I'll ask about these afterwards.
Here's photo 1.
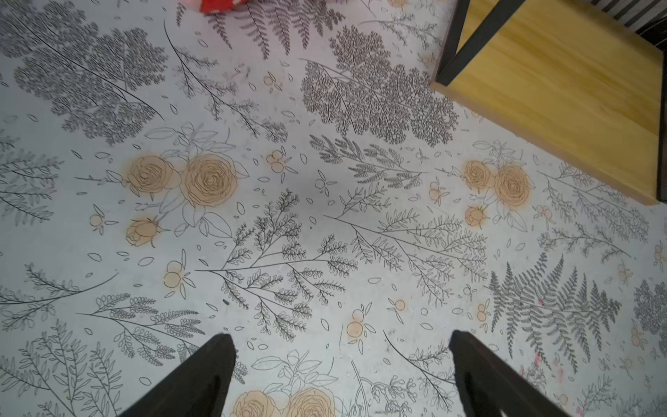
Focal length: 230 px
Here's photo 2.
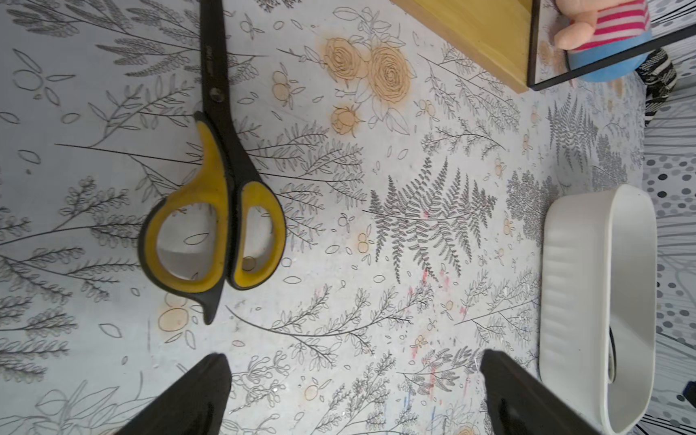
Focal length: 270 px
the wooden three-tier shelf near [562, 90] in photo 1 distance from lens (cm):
25
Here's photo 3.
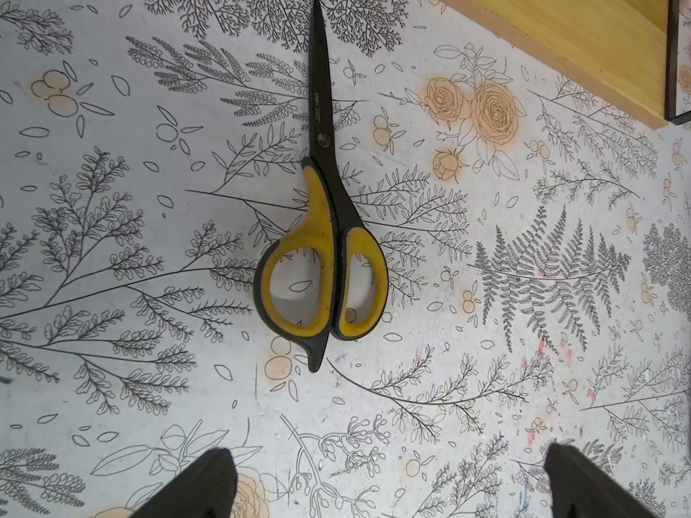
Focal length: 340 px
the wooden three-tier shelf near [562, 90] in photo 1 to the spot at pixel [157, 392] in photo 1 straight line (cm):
39
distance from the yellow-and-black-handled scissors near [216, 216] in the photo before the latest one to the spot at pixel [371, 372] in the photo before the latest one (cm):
15
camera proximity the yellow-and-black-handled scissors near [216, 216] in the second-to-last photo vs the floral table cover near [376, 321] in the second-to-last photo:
yellow-and-black-handled scissors
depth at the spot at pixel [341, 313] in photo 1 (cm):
18
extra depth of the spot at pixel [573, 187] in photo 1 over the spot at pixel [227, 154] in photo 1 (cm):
7
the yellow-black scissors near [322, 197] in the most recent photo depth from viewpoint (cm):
17
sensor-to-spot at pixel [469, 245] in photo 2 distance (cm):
26
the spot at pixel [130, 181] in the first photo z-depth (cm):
17
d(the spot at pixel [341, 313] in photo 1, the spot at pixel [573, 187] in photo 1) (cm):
28
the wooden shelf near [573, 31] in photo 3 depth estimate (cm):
24
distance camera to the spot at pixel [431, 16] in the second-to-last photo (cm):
21
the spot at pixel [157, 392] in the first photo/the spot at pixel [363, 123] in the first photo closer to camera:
spot at pixel [157, 392] in the first photo
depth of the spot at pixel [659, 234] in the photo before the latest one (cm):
56
